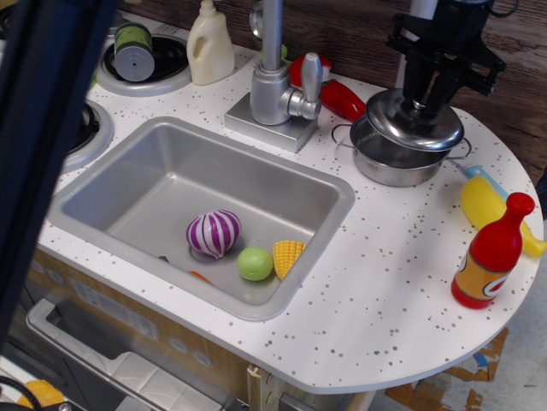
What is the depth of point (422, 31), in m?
0.428
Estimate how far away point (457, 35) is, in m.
0.402
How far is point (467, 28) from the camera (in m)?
0.400
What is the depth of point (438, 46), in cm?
41.6
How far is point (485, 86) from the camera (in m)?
0.417
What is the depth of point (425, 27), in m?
0.431
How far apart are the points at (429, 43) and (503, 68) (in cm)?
6.1
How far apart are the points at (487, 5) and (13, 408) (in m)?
0.420
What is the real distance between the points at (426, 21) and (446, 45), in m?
0.037
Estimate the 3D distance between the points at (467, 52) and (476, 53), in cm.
0.8
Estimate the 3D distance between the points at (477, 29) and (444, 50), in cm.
3.4
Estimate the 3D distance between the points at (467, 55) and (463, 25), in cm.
2.6
